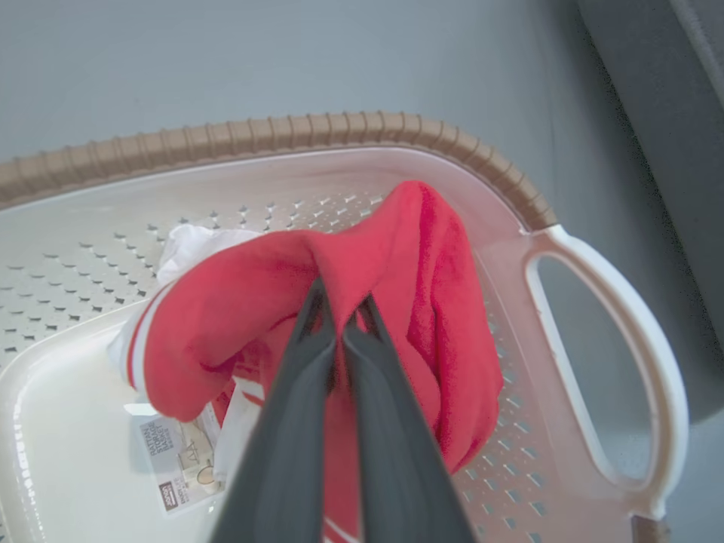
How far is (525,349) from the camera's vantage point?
0.169 metres

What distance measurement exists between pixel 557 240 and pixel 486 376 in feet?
0.191

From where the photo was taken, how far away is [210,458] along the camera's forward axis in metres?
0.230

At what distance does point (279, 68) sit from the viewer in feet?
0.997

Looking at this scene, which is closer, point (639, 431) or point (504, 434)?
point (504, 434)

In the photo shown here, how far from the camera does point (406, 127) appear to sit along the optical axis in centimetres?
13.1

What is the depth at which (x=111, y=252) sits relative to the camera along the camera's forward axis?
6.00 inches

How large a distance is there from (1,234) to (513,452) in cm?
23.3

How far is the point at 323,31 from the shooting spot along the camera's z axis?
0.321 meters

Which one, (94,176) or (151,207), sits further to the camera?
(151,207)

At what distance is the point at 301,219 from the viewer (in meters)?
0.183

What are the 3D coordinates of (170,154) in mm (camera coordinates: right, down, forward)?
(-62, -38, 115)

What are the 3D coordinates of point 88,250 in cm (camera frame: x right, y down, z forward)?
(-11.2, -0.9, 14.4)

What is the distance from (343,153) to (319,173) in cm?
1.7

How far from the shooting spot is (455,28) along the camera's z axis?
366 mm

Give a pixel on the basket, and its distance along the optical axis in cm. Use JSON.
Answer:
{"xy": [288, 130], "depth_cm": 12.3}

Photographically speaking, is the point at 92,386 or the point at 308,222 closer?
the point at 308,222

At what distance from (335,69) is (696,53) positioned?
27.5cm
